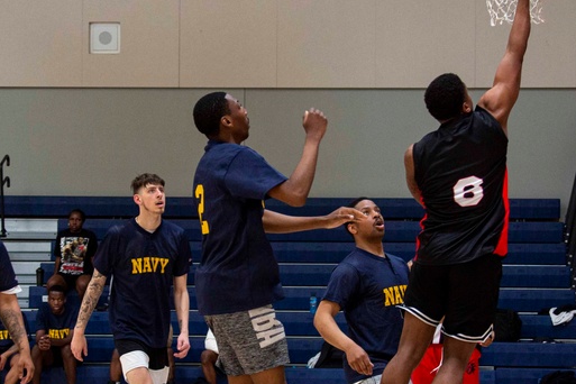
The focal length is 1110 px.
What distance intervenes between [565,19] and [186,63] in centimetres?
549

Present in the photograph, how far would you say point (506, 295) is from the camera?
1397 cm

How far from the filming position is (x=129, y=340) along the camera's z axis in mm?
6693

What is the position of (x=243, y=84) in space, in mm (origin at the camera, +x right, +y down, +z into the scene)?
(-669, -1583, 16452)

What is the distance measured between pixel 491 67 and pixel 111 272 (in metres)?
10.4

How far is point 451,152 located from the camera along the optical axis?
506 centimetres

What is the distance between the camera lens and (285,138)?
16.5 meters

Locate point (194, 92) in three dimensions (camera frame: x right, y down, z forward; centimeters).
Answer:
(-139, -147, 1646)

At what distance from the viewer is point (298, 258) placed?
15112 millimetres

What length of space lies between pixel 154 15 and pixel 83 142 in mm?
2156

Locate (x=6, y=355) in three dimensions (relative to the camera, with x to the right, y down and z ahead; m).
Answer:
(-3.14, 1.82, 12.11)

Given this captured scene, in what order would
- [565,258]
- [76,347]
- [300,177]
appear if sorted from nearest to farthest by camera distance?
[300,177] < [76,347] < [565,258]

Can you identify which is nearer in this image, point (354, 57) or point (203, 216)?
point (203, 216)

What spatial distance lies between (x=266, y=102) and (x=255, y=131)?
1.60 ft

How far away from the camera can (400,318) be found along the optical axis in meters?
5.86

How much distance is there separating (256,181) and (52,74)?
40.6 feet

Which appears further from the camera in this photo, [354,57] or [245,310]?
[354,57]

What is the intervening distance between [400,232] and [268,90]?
3036mm

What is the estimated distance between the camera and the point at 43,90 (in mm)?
16499

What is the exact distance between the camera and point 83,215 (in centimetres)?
1491

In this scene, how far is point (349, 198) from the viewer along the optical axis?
53.8 feet

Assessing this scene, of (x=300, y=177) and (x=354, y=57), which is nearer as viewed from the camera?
(x=300, y=177)

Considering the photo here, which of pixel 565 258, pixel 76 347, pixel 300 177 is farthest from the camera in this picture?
pixel 565 258
